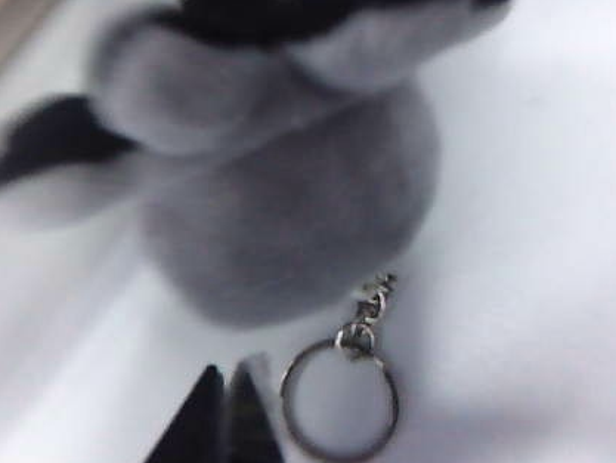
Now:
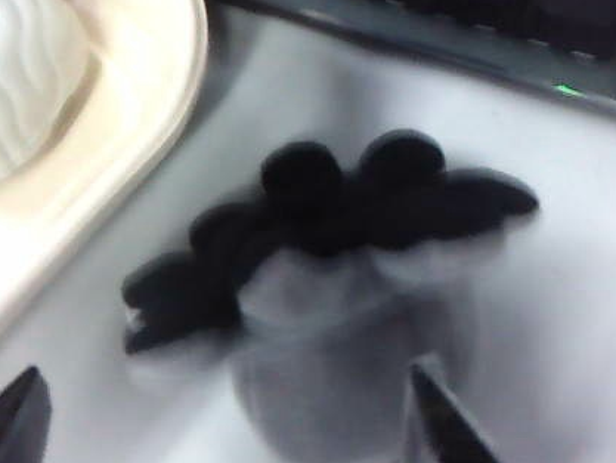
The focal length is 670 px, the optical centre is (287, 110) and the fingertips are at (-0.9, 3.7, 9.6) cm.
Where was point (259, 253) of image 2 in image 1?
[127, 36]
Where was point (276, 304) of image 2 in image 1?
[159, 112]
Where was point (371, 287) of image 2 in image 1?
[292, 94]
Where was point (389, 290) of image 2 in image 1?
[317, 99]
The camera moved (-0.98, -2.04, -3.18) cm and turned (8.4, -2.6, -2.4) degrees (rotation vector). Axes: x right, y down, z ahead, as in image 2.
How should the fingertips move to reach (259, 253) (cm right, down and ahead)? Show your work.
Match in image 1: (127, 36)
Lens distortion: small
Corrected for the turn = (127, 36) rotated by (-8.4, 2.6, 2.4) degrees = (161, 129)
Disparity in y = 129 - 253 = -124 px
Pixels from centre = 129 - 110 = 19 px
Depth = (focal length * move down - pixels from centre * move ahead) / disparity = (670 * (-2.04) - 19 * (-3.18)) / (-124) = (-1366.8 - (-60.42)) / (-124) = -1306.38 / (-124) = 10.5 cm
Right of the camera = (x - centre x) * depth / focal length = (259 - 287) * 10.5 / 670 = -0.4 cm
Down from the camera = (y - centre y) * depth / focal length = (253 - 110) * 10.5 / 670 = 2.2 cm
Offset = (right, down, depth) - fingertips = (-0.4, 2.2, 10.5) - (-0.9, 3.7, 9.6) = (0.5, -1.5, 0.9) cm
If I closed now, would that point be between the fingertips? no
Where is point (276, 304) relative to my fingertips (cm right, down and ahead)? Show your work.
Match in image 1: (159, 112)
Lens distortion: small
Corrected for the turn = (159, 112) rotated by (-8.4, 2.6, 2.4) degrees = (187, 206)
Disparity in y = 206 - 304 = -98 px
Pixels from centre = 206 - 110 = 96 px
Depth = (focal length * move down - pixels from centre * move ahead) / disparity = (670 * (-2.04) - 96 * (-3.18)) / (-98) = (-1366.8 - (-305.28)) / (-98) = -1061.52 / (-98) = 10.8 cm
Right of the camera = (x - centre x) * depth / focal length = (276 - 287) * 10.8 / 670 = -0.2 cm
Down from the camera = (y - centre y) * depth / focal length = (304 - 110) * 10.8 / 670 = 3.1 cm
Offset = (right, down, depth) - fingertips = (-0.2, 3.1, 10.8) - (-0.9, 3.7, 9.6) = (0.7, -0.6, 1.2) cm
If I closed now, would that point be between the fingertips? maybe
